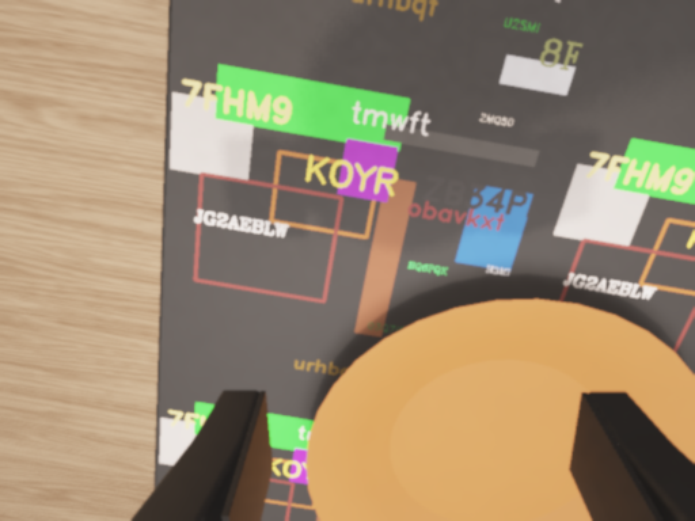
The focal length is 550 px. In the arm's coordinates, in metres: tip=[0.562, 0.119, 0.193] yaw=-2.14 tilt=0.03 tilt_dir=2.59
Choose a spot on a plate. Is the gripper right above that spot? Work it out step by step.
Plate: at (483, 413)
Spot straight below the gripper: (397, 235)
Gap right in the picture ≈ 0.042 m
Gap up in the picture ≈ -0.090 m
Picture right, in the arm's axes = (cos(yaw), sin(yaw)) = (cos(-2.14), sin(-2.14)) = (-0.539, -0.842)
Picture up, in the arm's axes = (-sin(yaw), cos(yaw)) = (0.842, -0.539)
Move = gap right * picture right + gap up * picture up = 0.042 * (-0.539, -0.842) + (-0.090) * (0.842, -0.539) = (-0.098, 0.013) m
Target = tip + move = (0.562, 0.119) + (-0.098, 0.013) = (0.464, 0.132) m
Distance to move = sqrt((-0.098)^2 + 0.013^2) = 0.099 m
Lined up (within 0.02 m)? 0.099 >= 0.02, so no
